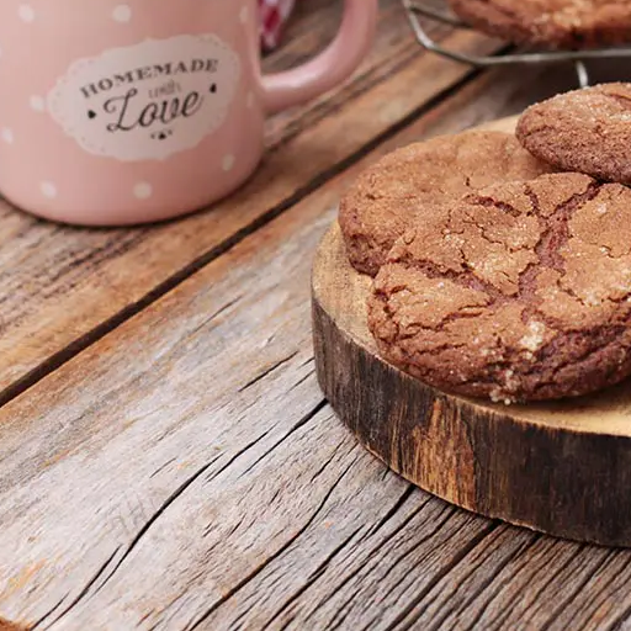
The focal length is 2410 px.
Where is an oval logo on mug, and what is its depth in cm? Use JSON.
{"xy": [148, 96], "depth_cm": 66.0}
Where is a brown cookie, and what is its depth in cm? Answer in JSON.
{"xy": [534, 290], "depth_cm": 56.0}
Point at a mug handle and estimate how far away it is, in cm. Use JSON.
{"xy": [351, 17], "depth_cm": 71.5}
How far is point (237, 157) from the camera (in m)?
0.696
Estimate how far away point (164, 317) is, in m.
0.651
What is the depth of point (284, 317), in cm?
65.1
